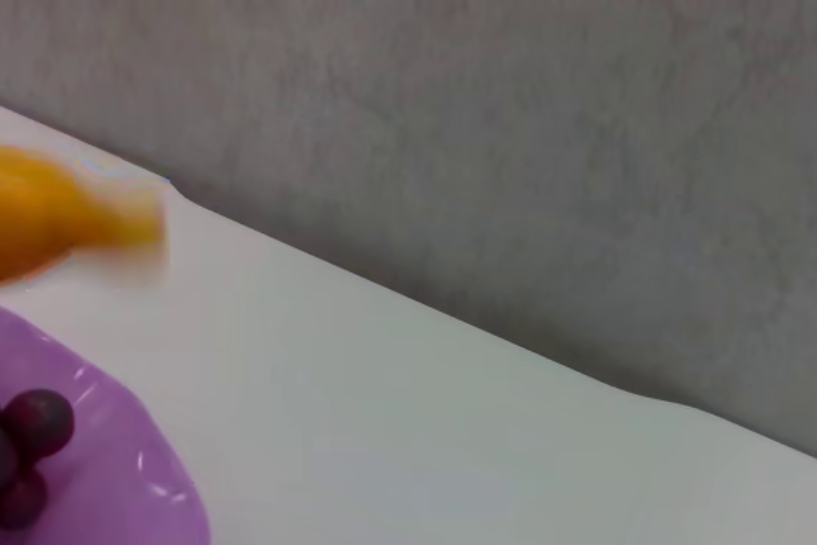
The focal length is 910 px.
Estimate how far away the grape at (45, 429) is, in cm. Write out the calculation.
Real size ≈ 1.8 cm
Endpoints: (24, 393), (57, 450)
Apparent size = √((57 - 24)² + (450 - 393)²) = 66 px
Depth = focal length · real size / apparent size = 910 · 1.8 / 66 = 24.8 cm
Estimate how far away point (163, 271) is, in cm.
50.0
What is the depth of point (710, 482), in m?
0.46
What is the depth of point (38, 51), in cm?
67.5
